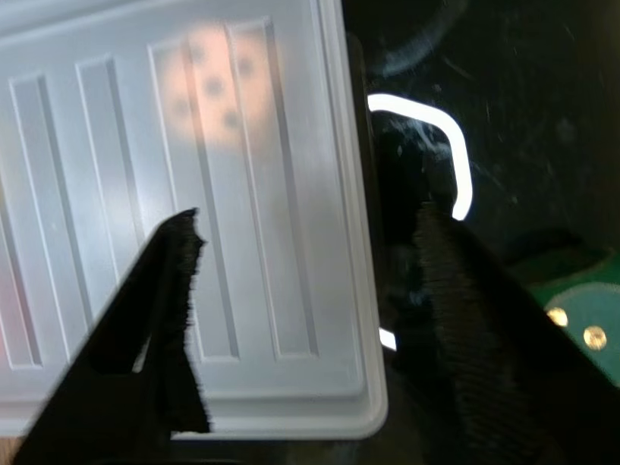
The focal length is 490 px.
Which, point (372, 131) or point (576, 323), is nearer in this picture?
point (576, 323)

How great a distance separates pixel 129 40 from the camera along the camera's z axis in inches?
7.97

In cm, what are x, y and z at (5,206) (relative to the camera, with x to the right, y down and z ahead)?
(-15.1, -1.3, 22.8)

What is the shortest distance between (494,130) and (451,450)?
0.541ft

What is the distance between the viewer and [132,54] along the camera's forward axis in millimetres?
203

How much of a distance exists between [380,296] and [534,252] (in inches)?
2.88

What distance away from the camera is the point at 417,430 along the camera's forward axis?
263mm

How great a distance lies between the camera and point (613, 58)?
217 millimetres

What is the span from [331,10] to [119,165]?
0.370 feet

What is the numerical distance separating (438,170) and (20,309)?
220 mm

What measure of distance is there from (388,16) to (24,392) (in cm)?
26.1

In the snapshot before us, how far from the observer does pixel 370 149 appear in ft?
0.770

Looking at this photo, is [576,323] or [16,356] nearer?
[576,323]

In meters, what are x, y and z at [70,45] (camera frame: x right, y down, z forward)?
(-0.106, -0.083, 0.207)

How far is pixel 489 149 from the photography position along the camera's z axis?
0.230 metres

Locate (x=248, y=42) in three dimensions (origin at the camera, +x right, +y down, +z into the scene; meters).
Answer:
(-0.025, -0.076, 0.194)

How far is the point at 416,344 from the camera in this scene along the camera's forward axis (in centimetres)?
25.2

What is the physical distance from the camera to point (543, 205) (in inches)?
9.11

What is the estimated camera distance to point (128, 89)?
0.678 feet
